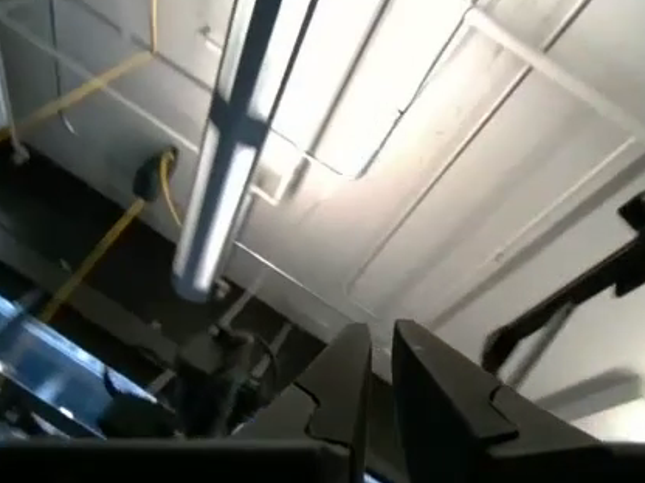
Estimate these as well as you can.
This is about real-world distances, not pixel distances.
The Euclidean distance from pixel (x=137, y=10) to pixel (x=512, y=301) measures 1.5 m.
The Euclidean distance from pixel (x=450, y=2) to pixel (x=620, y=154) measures 0.5 m.
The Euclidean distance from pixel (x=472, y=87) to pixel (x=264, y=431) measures 1.3 m.
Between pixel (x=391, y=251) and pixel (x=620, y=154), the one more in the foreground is pixel (x=620, y=154).
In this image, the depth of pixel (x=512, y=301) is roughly 1.6 m.
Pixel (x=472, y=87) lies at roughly 1.2 m from the camera.
